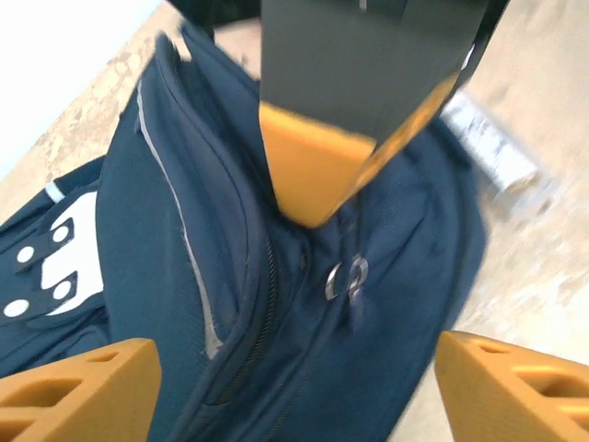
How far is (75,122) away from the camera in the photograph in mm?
527

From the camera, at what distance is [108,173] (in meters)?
0.278

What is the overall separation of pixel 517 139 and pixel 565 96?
0.196ft

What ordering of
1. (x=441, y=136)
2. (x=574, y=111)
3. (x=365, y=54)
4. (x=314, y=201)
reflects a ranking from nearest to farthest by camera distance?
(x=365, y=54) < (x=314, y=201) < (x=441, y=136) < (x=574, y=111)

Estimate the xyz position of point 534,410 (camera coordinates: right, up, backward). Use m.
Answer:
(0.040, -0.031, -0.058)

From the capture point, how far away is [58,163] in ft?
1.601

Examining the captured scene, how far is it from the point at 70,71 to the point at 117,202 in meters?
0.471

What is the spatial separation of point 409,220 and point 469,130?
0.164 m

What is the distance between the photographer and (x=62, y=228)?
29.8 cm

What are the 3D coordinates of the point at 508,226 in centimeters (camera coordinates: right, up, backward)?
(16.3, -0.6, -26.6)

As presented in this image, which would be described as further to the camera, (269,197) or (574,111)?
(574,111)

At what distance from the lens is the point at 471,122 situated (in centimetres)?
30.2

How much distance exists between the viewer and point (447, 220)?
187 millimetres

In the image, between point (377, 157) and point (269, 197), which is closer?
point (377, 157)

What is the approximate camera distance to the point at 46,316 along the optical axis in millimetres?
255

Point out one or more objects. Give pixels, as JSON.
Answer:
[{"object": "metal zipper ring", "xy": [345, 278]}]

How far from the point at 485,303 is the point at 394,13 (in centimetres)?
22.5

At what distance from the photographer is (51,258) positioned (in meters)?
0.286
